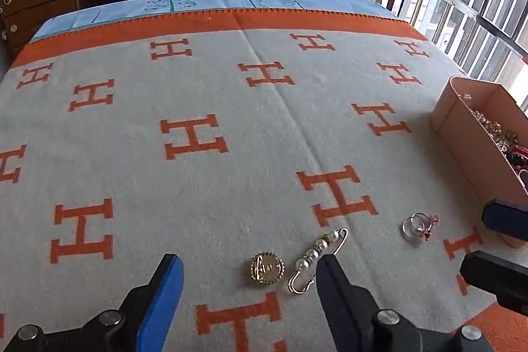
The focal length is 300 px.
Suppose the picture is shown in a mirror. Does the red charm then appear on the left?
yes
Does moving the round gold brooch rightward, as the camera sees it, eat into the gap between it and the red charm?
yes
